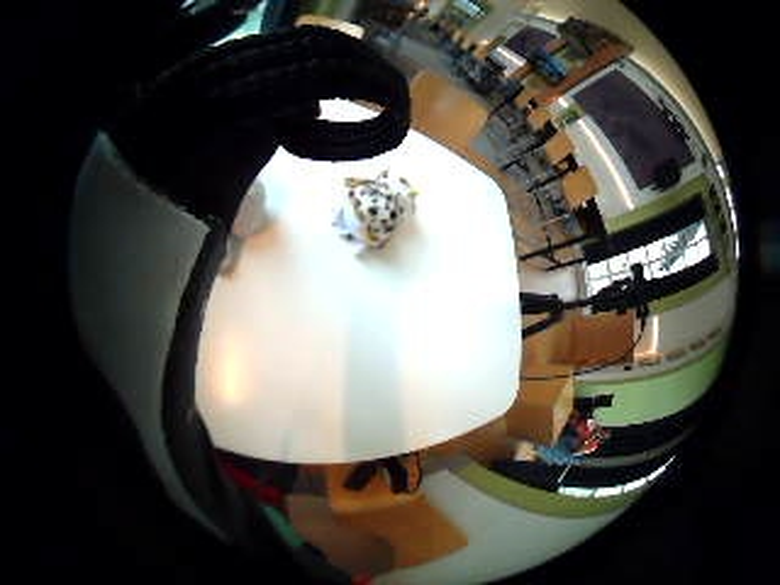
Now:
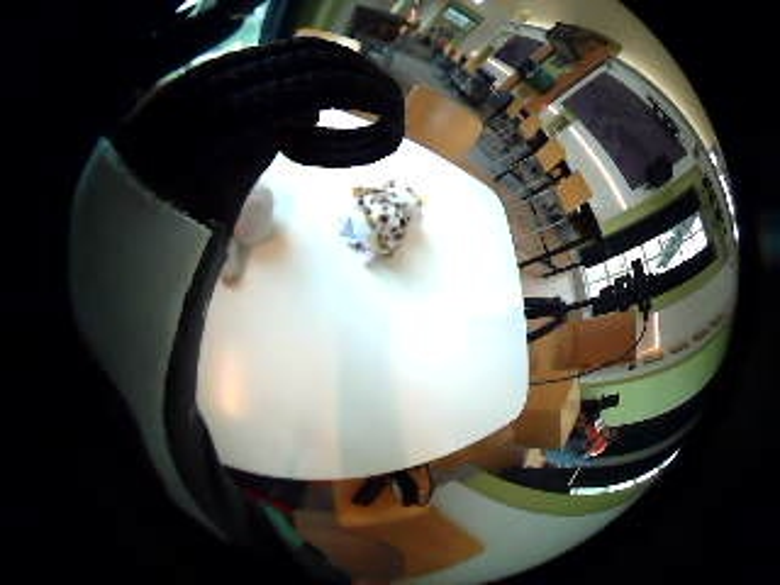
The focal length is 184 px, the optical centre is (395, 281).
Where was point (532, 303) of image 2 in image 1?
[528, 298]
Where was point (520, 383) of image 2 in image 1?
[515, 376]
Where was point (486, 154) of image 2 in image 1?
[492, 143]
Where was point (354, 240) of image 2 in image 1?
[345, 231]
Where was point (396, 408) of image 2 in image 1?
[384, 397]
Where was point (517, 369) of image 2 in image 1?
[512, 361]
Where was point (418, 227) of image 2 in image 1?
[411, 219]
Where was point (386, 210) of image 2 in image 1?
[376, 202]
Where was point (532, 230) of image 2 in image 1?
[536, 222]
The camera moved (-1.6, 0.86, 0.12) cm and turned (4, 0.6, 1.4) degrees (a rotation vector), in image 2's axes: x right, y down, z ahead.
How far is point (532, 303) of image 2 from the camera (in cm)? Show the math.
In image 1: (528, 298)
Lens distortion: too large to triangulate
Depth by eye ≈ 52.6 cm
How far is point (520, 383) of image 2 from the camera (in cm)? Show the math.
In image 1: (515, 376)
Lens distortion: too large to triangulate
Depth by eye ≈ 38.9 cm
